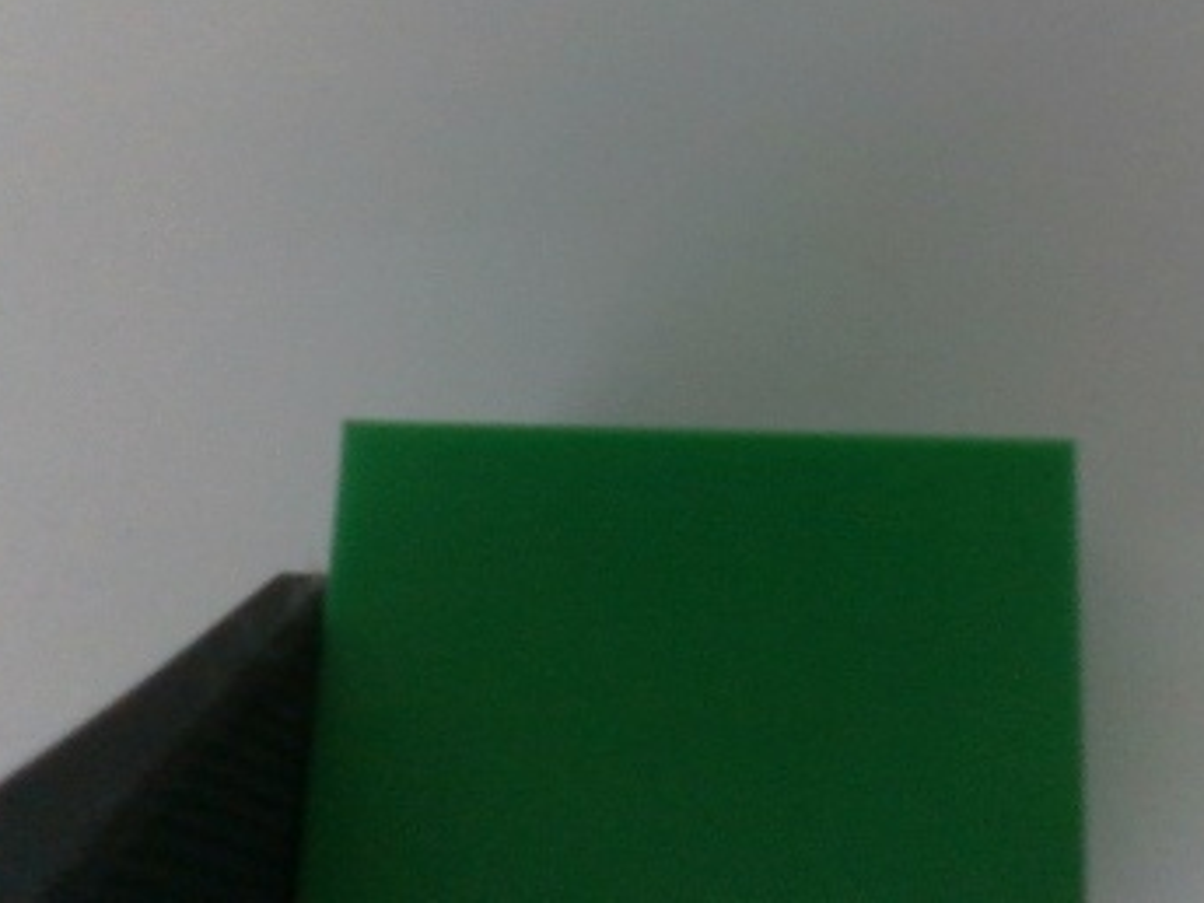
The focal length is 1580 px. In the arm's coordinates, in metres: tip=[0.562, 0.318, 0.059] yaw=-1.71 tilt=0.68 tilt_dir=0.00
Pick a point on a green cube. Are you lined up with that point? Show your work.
Green cube: at (705, 663)
Spot straight below the gripper: (820, 691)
Gap right in the image ≈ -0.007 m
Gap up in the image ≈ 0.001 m
Image right, in the arm's axes = (cos(yaw), sin(yaw)) = (cos(-1.71), sin(-1.71)) = (-0.139, -0.990)
Image up, in the arm's axes = (-sin(yaw), cos(yaw)) = (0.990, -0.139)
Move = gap right · image right + gap up · image up = -0.007 · (-0.139, -0.990) + 0.001 · (0.990, -0.139) = (0.002, 0.007) m
New position = tip + move = (0.562, 0.318) + (0.002, 0.007) = (0.564, 0.325) m
Length of the move = √(0.002² + 0.007²) = 0.007 m
Lined up (within 0.02 m)? 0.007 < 0.02, so yes
